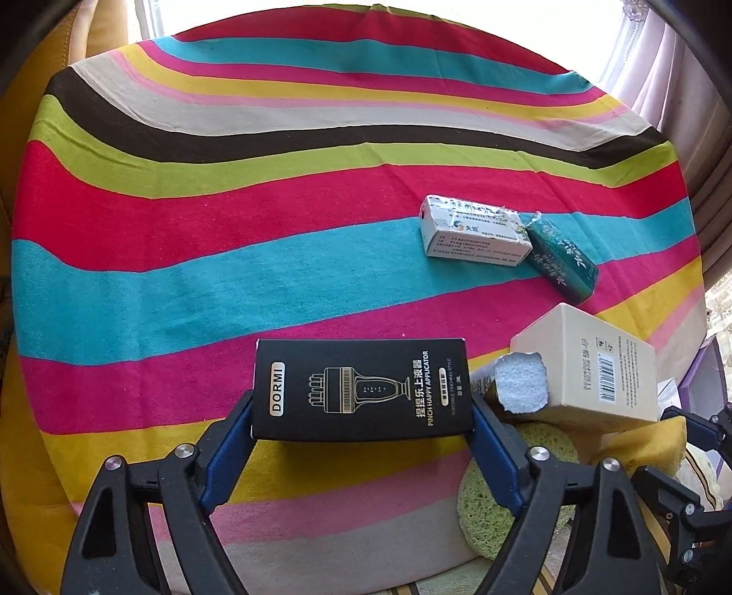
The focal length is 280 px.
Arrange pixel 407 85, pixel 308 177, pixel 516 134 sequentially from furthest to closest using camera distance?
pixel 407 85 > pixel 516 134 > pixel 308 177

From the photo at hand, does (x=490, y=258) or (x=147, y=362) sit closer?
(x=147, y=362)

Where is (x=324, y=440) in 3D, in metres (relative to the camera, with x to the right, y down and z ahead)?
(-0.013, 0.042, 0.089)

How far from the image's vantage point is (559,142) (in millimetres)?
317

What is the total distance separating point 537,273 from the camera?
0.583 ft

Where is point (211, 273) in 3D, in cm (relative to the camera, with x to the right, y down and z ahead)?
(-9.4, -2.8, 15.9)

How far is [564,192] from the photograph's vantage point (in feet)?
0.786

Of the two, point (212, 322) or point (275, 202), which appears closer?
point (212, 322)

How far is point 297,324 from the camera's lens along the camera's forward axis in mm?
149

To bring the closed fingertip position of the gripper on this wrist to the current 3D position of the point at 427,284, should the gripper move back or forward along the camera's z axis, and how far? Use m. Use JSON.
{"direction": "forward", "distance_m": 0.035}

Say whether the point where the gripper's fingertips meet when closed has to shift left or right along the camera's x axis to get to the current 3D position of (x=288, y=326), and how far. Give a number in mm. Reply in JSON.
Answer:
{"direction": "left", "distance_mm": 39}

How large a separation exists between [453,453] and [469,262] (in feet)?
0.389

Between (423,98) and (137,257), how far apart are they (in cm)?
40.1

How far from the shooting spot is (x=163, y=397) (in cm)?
12.5

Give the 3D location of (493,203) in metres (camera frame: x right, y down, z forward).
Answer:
(0.114, -0.097, 0.209)

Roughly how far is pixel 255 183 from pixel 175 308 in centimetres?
11.7

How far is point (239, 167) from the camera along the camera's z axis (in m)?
0.204

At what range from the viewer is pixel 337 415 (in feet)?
0.304

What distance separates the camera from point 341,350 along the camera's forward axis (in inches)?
4.04

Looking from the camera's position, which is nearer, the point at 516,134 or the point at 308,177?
the point at 308,177

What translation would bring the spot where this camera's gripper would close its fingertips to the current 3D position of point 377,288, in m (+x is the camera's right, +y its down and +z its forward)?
(0.010, -0.051, 0.032)

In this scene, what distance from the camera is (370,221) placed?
185 mm

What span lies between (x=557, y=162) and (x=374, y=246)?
1.080 feet

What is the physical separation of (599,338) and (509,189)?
181mm

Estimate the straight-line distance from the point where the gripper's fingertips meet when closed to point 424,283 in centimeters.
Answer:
7.6

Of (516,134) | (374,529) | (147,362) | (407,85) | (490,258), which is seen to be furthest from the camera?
(407,85)

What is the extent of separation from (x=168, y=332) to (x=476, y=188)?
25.9cm
